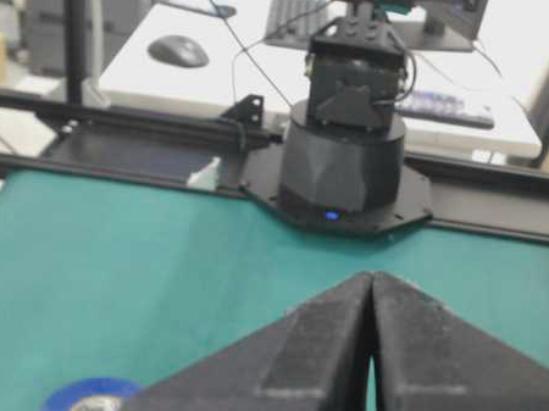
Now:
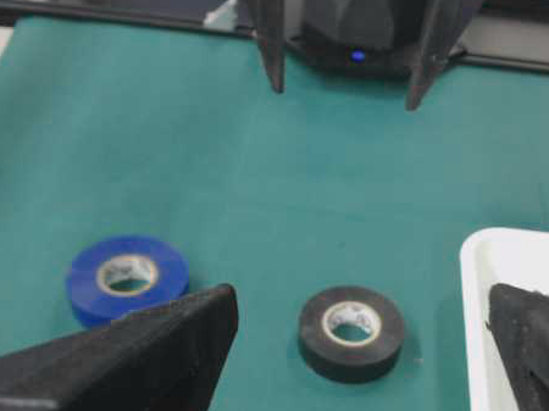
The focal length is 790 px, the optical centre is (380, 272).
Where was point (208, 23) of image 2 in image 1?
[191, 183]
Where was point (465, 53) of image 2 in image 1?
[431, 217]
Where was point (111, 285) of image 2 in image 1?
out of view
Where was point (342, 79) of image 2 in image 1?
[315, 237]
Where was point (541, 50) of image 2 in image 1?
[501, 217]
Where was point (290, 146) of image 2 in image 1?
[264, 297]
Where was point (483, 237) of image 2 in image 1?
hidden
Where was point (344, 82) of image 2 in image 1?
[317, 240]
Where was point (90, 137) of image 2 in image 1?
[71, 282]
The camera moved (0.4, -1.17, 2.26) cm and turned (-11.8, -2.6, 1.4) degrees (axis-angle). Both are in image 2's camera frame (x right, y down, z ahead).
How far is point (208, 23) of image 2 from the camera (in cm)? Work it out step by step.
Match in image 1: (191, 183)
Lens distortion: small
Without the rotation = (191, 183) rotated by (11.8, 2.6, -1.4) degrees = (217, 18)
Parallax in x = 217 − 208 = 9 px, too small to triangulate
Estimated depth ≈ 74.4 cm
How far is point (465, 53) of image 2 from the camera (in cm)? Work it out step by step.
Match in image 1: (431, 217)
Lens distortion: small
Without the rotation = (431, 217) rotated by (11.8, 2.6, -1.4) degrees = (466, 46)
Parallax in y = 46 − 53 = -7 px, too small to triangulate
Estimated depth ≈ 76.8 cm
